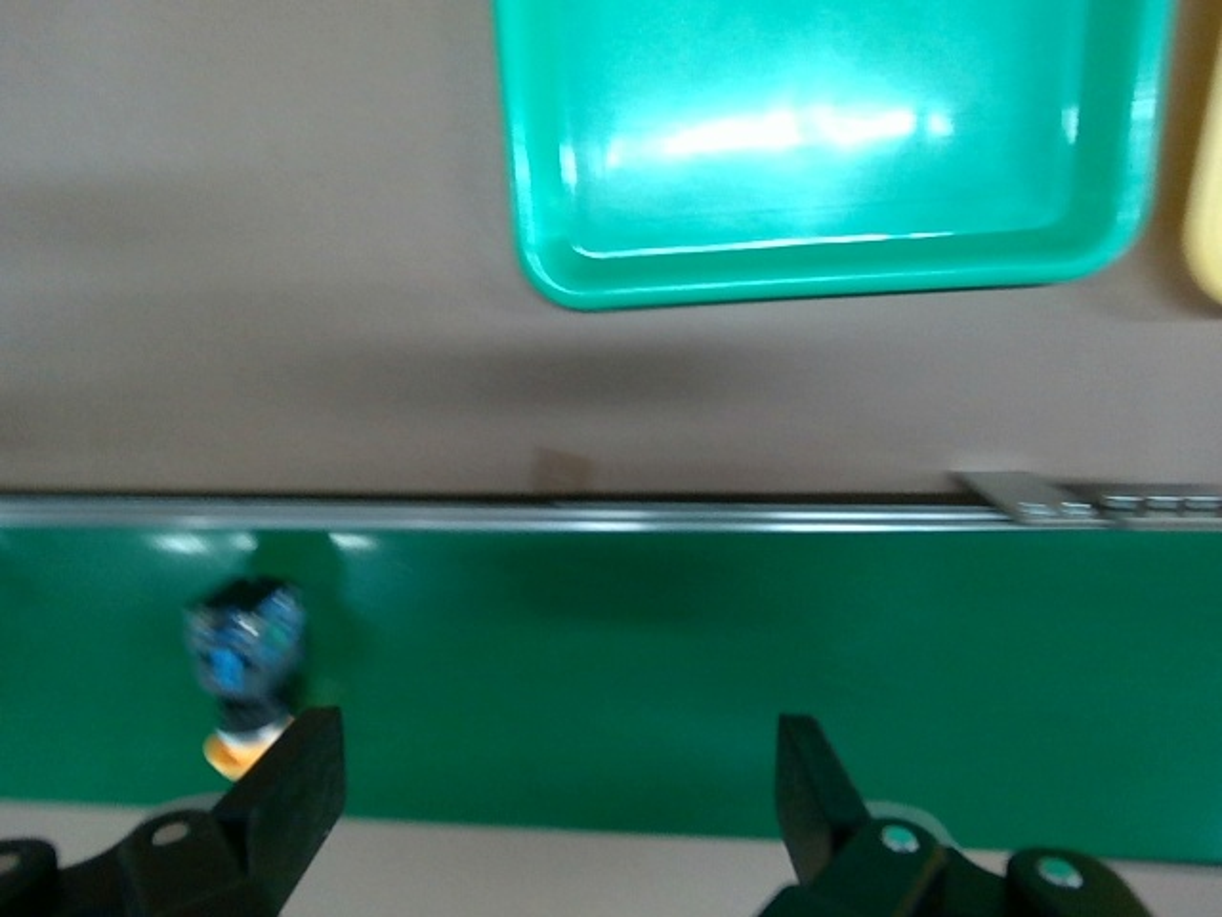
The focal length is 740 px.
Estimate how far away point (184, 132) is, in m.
0.341
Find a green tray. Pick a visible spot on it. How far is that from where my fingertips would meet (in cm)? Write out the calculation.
Where the fingertips would meet: at (567, 730), depth ≈ 16.4 cm
Green tray: at (760, 148), depth ≈ 31.7 cm
Ahead = object depth − fingertip depth = 31.7 − 16.4 = 15.3 cm
Right of the fingertips ≈ 7.3 cm
Down from the fingertips ≈ -19.5 cm
Distance = √(ahead² + right² + down²) = √(15.3² + 7.3² + (-19.5)²) = 25.8 cm
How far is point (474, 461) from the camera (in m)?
0.370
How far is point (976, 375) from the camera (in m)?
0.333
